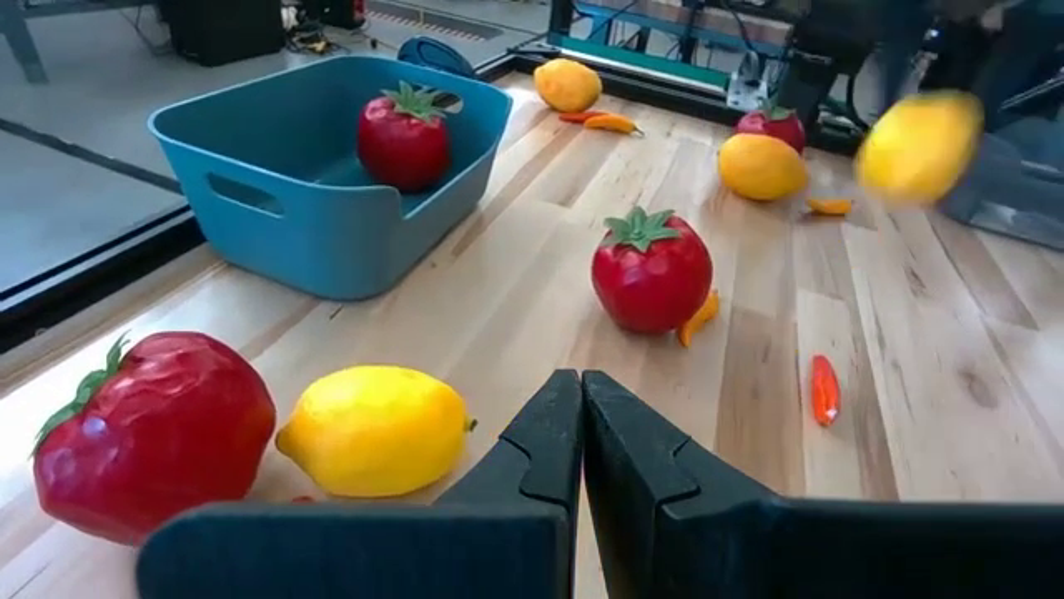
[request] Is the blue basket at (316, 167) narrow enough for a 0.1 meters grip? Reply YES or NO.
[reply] NO.
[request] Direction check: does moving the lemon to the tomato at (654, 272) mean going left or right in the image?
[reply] Right.
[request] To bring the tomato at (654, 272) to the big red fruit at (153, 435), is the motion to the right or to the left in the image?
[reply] Left.
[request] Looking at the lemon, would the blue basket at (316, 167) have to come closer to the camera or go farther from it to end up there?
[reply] Closer.
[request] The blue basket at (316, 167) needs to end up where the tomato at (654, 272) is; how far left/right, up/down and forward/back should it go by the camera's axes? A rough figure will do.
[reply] 0.23 meters to the right; 0.09 meters down; 0.12 meters back.
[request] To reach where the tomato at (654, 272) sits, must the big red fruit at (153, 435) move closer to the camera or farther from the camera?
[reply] Farther.
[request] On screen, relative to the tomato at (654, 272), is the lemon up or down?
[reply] Down.
